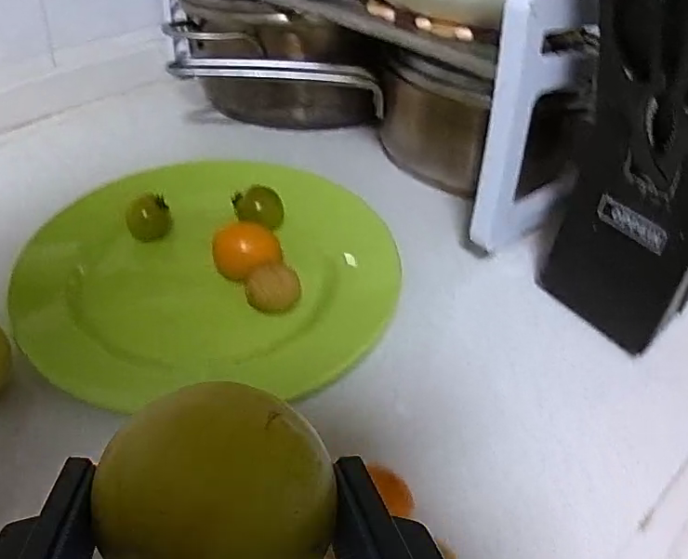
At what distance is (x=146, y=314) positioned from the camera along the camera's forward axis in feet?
0.966

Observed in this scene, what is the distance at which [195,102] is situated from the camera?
53.2 centimetres

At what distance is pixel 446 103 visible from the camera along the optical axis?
37.8cm

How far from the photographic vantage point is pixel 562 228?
320 mm

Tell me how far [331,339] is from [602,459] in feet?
0.490

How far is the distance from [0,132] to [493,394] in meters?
0.496

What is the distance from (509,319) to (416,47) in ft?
0.538

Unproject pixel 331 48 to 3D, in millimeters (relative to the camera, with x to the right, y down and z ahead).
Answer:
(-3, -185, 438)

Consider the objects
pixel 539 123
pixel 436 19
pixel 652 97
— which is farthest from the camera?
pixel 539 123

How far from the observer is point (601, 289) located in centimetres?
30.9

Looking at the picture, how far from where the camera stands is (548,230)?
15.60 inches

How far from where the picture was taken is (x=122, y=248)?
13.24 inches

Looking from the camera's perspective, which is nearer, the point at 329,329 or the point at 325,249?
the point at 329,329

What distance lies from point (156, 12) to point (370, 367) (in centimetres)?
46.2

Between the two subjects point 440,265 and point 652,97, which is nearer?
point 652,97

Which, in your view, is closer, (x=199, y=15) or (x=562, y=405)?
(x=562, y=405)

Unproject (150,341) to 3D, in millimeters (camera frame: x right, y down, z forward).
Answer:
(-98, 32, 279)

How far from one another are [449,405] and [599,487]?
8.6cm

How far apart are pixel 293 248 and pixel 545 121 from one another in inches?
7.44

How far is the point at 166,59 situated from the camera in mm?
561

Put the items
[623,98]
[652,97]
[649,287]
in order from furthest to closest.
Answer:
1. [649,287]
2. [623,98]
3. [652,97]

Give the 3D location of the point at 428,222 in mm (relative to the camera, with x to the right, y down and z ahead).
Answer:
(59, -39, 392)

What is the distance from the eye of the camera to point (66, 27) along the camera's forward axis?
1.585 ft
